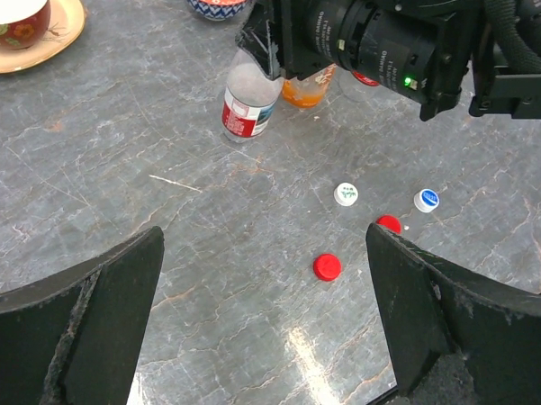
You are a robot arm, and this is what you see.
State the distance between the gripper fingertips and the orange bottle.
38.0 cm
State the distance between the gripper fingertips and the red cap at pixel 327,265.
28.5 cm
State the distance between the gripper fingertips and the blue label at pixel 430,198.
40.4 cm
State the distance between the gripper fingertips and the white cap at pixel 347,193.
33.4 cm
